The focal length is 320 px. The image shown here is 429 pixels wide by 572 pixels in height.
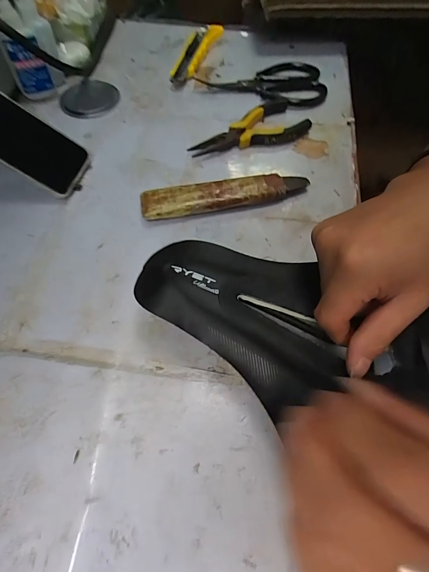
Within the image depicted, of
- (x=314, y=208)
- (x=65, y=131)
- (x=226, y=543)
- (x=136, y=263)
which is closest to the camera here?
(x=226, y=543)

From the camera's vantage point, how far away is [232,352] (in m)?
0.237

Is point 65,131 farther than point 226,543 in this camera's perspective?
Yes

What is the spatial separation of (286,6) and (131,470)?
60.6 centimetres

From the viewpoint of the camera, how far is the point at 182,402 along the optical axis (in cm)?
26.3

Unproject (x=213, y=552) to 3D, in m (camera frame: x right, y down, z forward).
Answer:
(-0.001, 0.180, 0.218)

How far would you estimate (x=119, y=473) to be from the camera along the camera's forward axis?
239 mm

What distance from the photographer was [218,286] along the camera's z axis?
244mm

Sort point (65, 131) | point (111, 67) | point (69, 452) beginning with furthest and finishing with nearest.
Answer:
point (111, 67)
point (65, 131)
point (69, 452)

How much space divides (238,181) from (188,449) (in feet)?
0.882

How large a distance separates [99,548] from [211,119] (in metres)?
0.465

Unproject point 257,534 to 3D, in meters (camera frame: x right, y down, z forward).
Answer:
(0.030, 0.172, 0.222)

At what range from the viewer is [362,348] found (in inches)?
8.32

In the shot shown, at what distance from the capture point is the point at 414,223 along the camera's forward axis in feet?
0.652

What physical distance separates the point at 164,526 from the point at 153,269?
0.186 meters

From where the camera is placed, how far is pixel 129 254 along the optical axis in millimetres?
332

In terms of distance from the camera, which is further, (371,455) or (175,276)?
(175,276)

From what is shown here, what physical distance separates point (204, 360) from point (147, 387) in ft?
0.173

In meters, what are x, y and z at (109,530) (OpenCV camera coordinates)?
(-0.073, 0.170, 0.223)

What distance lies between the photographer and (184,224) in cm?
34.9

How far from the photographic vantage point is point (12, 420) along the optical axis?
0.255 metres

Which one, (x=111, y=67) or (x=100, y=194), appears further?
(x=111, y=67)

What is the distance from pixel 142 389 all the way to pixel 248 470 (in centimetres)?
10.4
